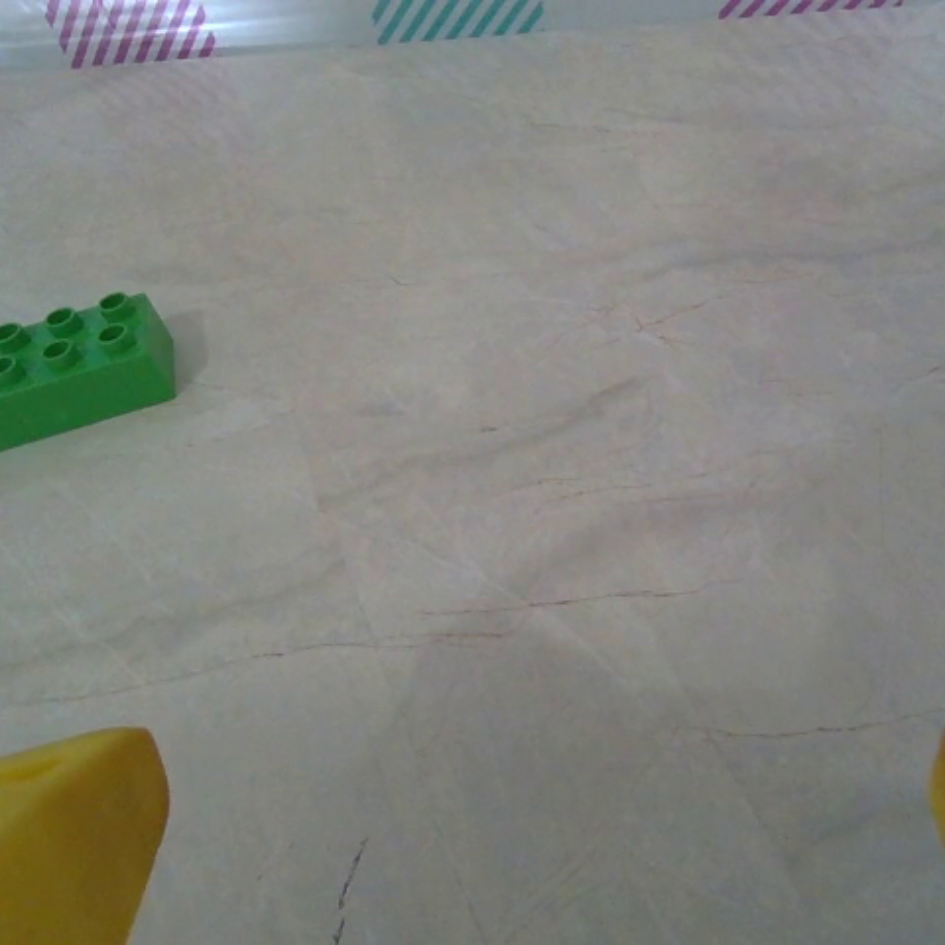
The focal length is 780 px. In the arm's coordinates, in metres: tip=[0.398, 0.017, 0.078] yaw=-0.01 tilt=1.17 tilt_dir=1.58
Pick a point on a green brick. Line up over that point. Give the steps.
Green brick: pixel (48, 371)
Where the gripper would land: (565, 903)
Error right in the picture ~ -0.153 m
Error up in the picture ~ 0.144 m
Picture right, in the arm's axes = (cos(yaw), sin(yaw)) = (cos(-0.01), sin(-0.01)) = (1.000, -0.010)
Picture up, in the arm's axes = (-sin(yaw), cos(yaw)) = (0.010, 1.000)
Move = error right * picture right + error up * picture up = -0.153 * (1.000, -0.010) + 0.144 * (0.010, 1.000) = (-0.152, 0.146) m
Target = tip + move = (0.398, 0.017) + (-0.152, 0.146) = (0.246, 0.163) m
Distance to move = sqrt((-0.152)**2 + 0.146**2) = 0.211 m
Lined up already (within 0.02 m)? 0.211 >= 0.02, so no
